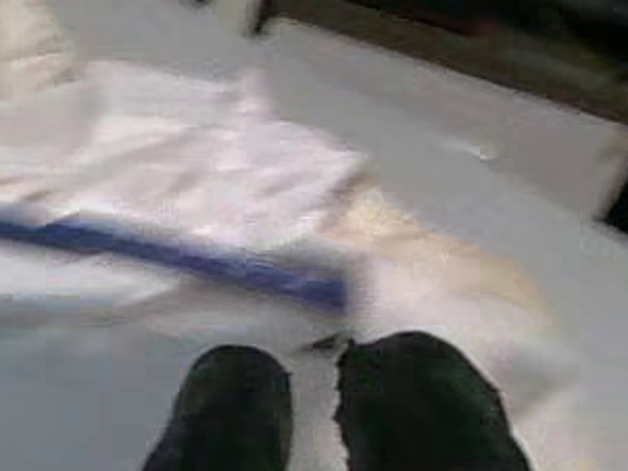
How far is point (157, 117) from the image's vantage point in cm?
50.1

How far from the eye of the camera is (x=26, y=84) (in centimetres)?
46.2

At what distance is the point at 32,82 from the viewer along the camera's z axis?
46.8 cm

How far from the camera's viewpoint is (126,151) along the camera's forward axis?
44.1 centimetres

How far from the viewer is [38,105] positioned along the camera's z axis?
0.443 m

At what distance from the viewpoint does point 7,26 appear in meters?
0.464

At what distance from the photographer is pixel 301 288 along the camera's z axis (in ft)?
0.347

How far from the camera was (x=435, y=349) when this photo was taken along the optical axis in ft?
0.304

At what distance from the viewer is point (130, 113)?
1.628 ft
